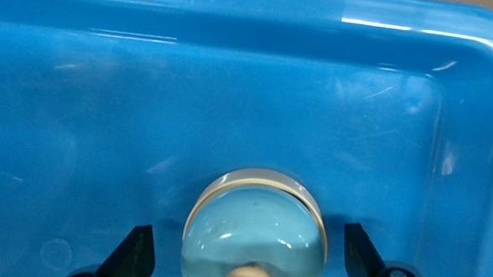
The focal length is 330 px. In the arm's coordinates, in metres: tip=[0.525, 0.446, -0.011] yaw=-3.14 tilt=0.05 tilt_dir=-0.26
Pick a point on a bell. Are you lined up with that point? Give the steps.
Bell: at (253, 247)
Going straight down, the gripper lands at: (248, 229)
Gap right in the picture ≈ 0.006 m
Gap up in the picture ≈ 0.014 m (measured parallel to the ground, though from here the point appears below the landing spot)
Picture right, in the arm's axes = (cos(yaw), sin(yaw)) = (cos(-3.14), sin(-3.14)) = (-1.000, -0.002)
Picture up, in the arm's axes = (-sin(yaw), cos(yaw)) = (0.002, -1.000)
Move = gap right × picture right + gap up × picture up = 0.006 × (-1.000, -0.002) + 0.014 × (0.002, -1.000) = (-0.006, -0.014) m
Target = tip + move = (0.525, 0.446) + (-0.006, -0.014) = (0.519, 0.432) m
Length of the move = √((-0.006)² + (-0.014)²) = 0.015 m
Lined up (within 0.02 m)? 0.015 < 0.02, so yes
